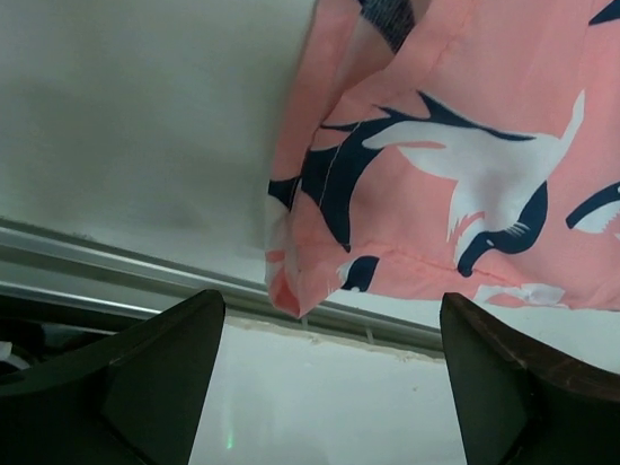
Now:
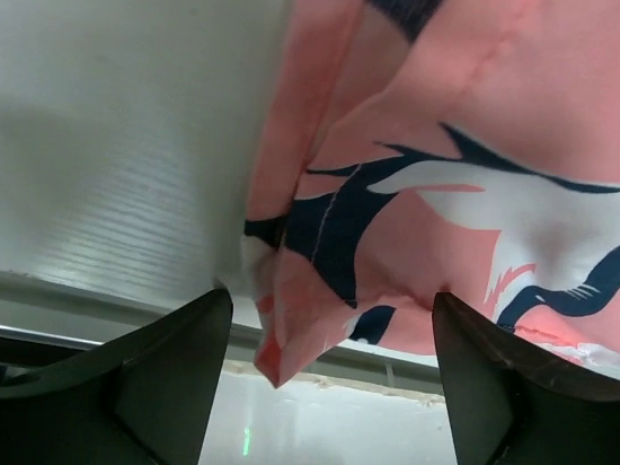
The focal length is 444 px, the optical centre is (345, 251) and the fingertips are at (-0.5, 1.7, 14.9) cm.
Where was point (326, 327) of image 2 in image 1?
[328, 269]
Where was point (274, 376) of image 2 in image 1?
[295, 308]
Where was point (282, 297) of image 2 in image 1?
[296, 238]
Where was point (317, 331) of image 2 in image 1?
[322, 271]
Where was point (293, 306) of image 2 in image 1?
[304, 246]
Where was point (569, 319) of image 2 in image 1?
[511, 258]
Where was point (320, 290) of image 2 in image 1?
[324, 233]
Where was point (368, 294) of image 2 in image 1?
[359, 240]
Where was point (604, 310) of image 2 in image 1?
[535, 246]
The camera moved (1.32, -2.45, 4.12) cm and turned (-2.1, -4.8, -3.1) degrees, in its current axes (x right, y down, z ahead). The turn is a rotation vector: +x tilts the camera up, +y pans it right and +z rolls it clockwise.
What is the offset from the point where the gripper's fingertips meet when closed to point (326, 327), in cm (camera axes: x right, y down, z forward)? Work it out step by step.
Same point in image 1: (328, 269)
Lens distortion: small
With the camera's turn undone = (328, 269) rotated by (2.1, 4.8, 3.1) degrees = (365, 253)
Disparity in y = 253 - 327 = -74 px
Pixels from centre = 253 - 251 = 2 px
Depth = (focal length * move down - pixels from centre * move ahead) / disparity = (444 * (-2.45) - 2 * 4.12) / (-74) = (-1087.8 - 8.24) / (-74) = -1096.04 / (-74) = 14.8 cm
Right of the camera = (x - centre x) * depth / focal length = (326 - 345) * 14.8 / 444 = -0.6 cm
Down from the camera = (y - centre y) * depth / focal length = (327 - 251) * 14.8 / 444 = 2.5 cm
From the fingertips = (right, down, depth) - fingertips = (-0.6, 2.5, 14.8) - (-0.5, 1.7, 14.9) = (-0.1, 0.8, -0.1) cm
Between the fingers? yes
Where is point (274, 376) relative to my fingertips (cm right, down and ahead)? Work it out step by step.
Same point in image 1: (295, 308)
Lens distortion: small
With the camera's turn undone = (295, 308) rotated by (2.1, 4.8, 3.1) degrees = (330, 289)
Disparity in y = 289 - 376 = -87 px
Pixels from centre = 289 - 251 = 38 px
Depth = (focal length * move down - pixels from centre * move ahead) / disparity = (444 * (-2.45) - 38 * 4.12) / (-87) = (-1087.8 - 156.56) / (-87) = -1244.36 / (-87) = 14.3 cm
Right of the camera = (x - centre x) * depth / focal length = (274 - 345) * 14.3 / 444 = -2.3 cm
Down from the camera = (y - centre y) * depth / focal length = (376 - 251) * 14.3 / 444 = 4.0 cm
From the fingertips = (right, down, depth) - fingertips = (-2.3, 4.0, 14.3) - (-0.5, 1.7, 14.9) = (-1.8, 2.3, -0.6) cm
Between the fingers? maybe
